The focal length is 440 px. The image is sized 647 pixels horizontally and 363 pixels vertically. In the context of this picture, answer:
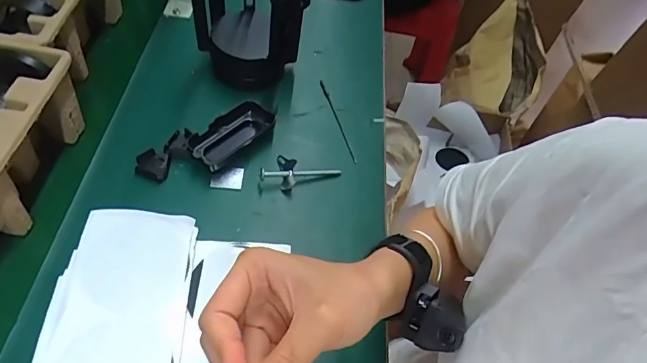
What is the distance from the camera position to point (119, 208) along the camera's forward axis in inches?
18.55

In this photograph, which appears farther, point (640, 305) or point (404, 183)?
point (404, 183)

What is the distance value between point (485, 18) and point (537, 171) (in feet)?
3.98

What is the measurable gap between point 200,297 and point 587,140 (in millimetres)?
359

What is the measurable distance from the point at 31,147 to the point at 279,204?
280mm

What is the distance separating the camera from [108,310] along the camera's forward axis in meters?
0.40

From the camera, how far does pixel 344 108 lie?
0.62 meters

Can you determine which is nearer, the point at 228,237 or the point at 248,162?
the point at 228,237

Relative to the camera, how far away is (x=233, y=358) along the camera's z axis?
214mm

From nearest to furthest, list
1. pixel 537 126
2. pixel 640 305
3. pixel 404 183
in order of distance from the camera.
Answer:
pixel 640 305 → pixel 404 183 → pixel 537 126

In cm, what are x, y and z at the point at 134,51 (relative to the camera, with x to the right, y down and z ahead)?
(-29.9, -20.6, 69.9)

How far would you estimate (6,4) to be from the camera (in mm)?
527

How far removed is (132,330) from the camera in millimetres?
396

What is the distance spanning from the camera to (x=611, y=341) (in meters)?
0.21

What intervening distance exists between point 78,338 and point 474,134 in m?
1.11

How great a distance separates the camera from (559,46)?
1415 mm

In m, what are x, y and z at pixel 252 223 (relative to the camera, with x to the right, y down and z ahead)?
(-0.079, 0.046, 0.493)

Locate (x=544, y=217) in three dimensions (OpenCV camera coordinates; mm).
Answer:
(137, 23, 275)

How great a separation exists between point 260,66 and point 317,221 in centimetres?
23.2

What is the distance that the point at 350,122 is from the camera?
609 mm

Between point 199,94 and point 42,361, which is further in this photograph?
point 199,94

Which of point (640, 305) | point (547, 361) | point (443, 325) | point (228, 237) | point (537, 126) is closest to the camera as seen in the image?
point (640, 305)

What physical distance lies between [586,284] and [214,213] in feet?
1.20
